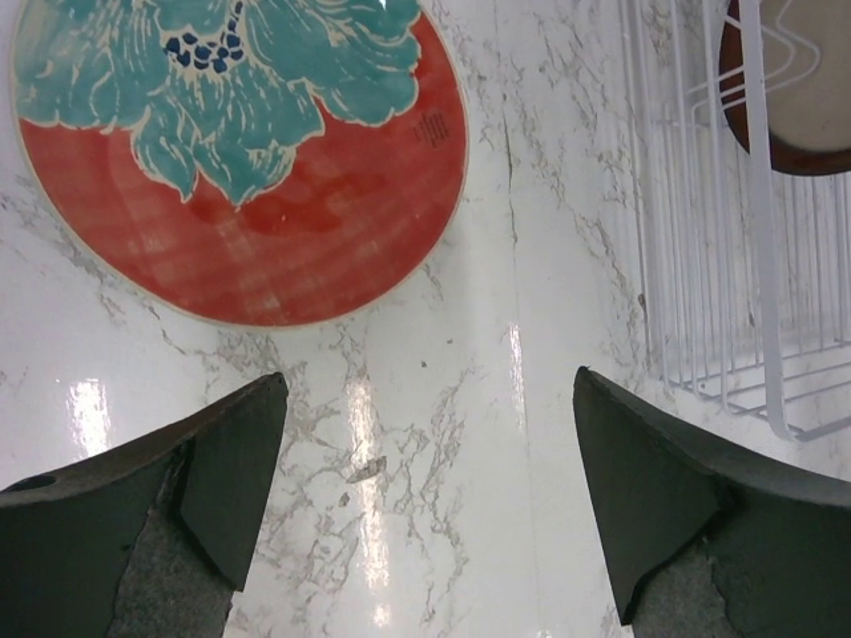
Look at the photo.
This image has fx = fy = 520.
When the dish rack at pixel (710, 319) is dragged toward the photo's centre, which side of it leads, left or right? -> left
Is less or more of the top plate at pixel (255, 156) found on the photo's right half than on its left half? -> less
